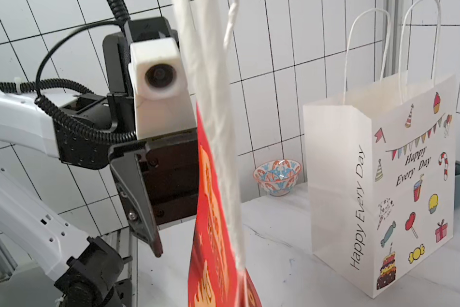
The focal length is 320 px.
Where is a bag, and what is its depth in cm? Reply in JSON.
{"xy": [378, 130], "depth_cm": 39.1}
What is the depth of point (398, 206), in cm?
46.8
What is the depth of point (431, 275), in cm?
51.9
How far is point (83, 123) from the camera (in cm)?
33.2
